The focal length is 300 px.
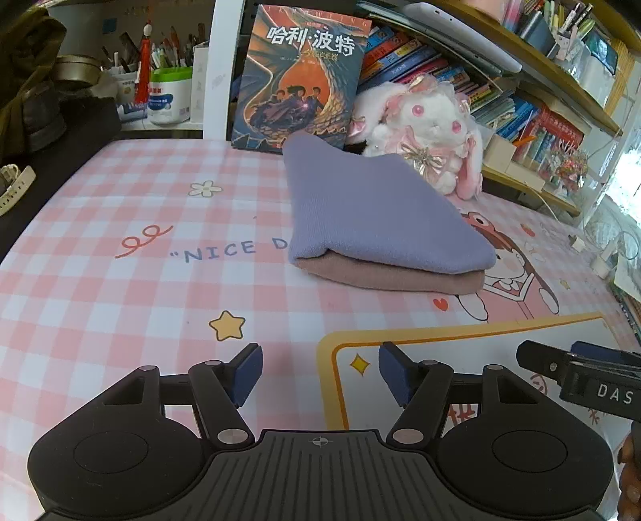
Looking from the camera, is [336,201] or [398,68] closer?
[336,201]

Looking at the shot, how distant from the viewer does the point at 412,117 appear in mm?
378

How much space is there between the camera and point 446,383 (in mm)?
83

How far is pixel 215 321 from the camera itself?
20.5 centimetres

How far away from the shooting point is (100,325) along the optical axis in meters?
0.175

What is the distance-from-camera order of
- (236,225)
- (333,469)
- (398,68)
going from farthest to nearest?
(398,68) > (236,225) > (333,469)

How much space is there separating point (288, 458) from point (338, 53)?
44.2cm

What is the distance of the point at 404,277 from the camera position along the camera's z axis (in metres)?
0.252

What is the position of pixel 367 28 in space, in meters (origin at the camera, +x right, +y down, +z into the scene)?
(0.064, -0.345, 0.308)

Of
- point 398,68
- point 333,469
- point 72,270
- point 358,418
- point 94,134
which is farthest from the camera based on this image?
point 398,68

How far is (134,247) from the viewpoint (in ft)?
0.767

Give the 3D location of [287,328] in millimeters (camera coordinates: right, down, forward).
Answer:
(-25, 38, 216)

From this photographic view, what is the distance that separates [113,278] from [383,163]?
1.089 feet

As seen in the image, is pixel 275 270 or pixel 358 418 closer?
pixel 358 418

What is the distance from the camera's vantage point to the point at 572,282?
1.255ft

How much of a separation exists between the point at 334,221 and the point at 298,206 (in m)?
0.035

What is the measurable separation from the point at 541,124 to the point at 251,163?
0.662m

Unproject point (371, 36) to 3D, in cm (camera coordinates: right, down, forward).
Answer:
(8.5, -41.3, 38.9)

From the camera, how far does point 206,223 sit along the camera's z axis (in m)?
0.278

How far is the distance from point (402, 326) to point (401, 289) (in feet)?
0.125

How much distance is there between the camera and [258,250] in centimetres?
26.7

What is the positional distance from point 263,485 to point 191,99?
568mm

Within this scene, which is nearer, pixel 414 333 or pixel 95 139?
pixel 414 333
